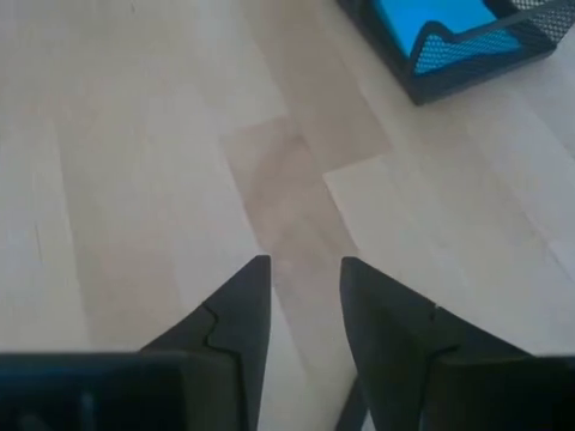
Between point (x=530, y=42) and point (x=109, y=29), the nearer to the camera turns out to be point (x=530, y=42).
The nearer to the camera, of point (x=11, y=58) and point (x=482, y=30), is point (x=482, y=30).
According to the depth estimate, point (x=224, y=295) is 78 millimetres from the camera.
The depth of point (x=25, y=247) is 204 millimetres.
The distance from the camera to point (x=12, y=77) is 255 millimetres.
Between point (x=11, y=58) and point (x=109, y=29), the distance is 70 millimetres.
